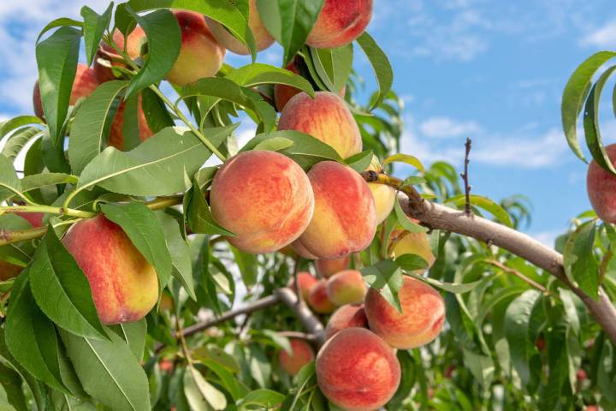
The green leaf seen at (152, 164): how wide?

3.8 centimetres

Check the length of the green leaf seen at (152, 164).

11.6 centimetres

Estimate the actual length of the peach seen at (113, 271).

7.6 centimetres

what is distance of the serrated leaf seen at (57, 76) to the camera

63.1 centimetres

